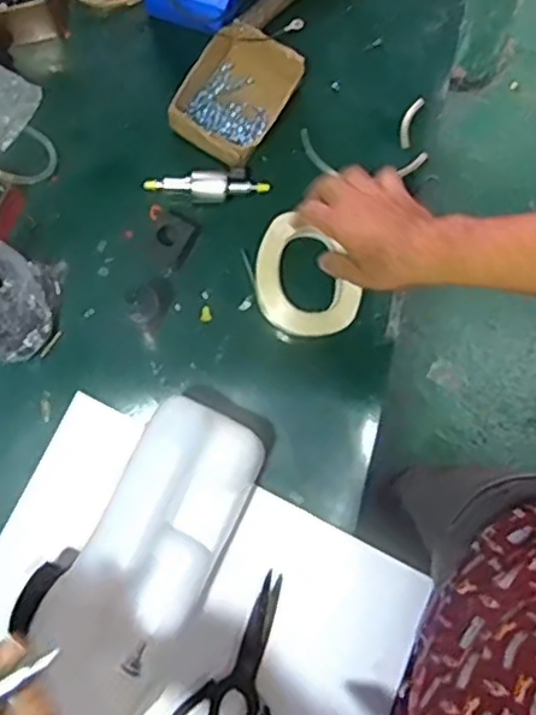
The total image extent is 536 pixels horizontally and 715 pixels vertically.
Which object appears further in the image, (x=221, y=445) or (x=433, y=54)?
(x=433, y=54)

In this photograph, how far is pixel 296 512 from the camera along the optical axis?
0.727 metres

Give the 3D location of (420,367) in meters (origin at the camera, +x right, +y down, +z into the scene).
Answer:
(0.302, 0.008, 1.487)

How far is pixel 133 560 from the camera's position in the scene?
59.3 cm

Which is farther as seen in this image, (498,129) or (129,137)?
(498,129)

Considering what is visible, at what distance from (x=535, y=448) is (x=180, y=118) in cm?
110.2

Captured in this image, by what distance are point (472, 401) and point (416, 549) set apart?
0.707 metres

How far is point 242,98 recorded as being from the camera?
766mm

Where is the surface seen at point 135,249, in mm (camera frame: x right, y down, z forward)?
(-143, -118, 743)

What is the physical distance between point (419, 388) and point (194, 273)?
840 millimetres

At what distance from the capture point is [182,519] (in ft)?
2.080

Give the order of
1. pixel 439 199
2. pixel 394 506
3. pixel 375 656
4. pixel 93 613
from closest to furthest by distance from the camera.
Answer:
pixel 93 613 → pixel 375 656 → pixel 394 506 → pixel 439 199

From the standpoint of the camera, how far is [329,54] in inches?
30.76

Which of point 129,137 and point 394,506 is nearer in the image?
point 129,137

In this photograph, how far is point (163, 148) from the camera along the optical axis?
74.3 centimetres

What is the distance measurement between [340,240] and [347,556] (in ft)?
0.997

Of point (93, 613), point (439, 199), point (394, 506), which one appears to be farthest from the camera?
point (439, 199)

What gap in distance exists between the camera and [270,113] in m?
0.766

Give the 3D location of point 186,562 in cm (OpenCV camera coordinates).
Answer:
(-7.1, 16.4, 62.5)

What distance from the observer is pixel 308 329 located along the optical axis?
2.406 feet

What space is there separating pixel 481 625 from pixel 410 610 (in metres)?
0.252

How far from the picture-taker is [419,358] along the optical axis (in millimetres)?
1488

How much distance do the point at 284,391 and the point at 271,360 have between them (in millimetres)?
34
